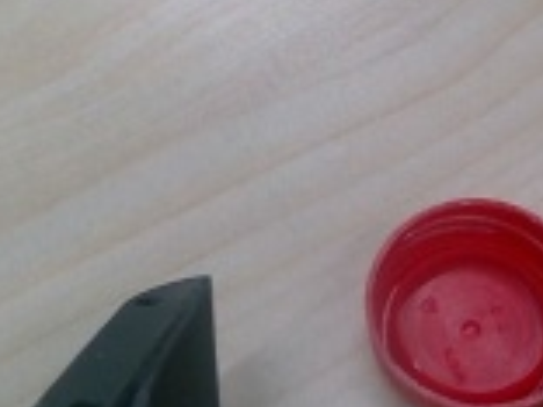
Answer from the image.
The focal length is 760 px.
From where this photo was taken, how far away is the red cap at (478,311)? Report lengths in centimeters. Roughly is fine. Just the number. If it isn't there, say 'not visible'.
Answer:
11
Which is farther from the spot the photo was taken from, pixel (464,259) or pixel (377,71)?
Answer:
pixel (377,71)
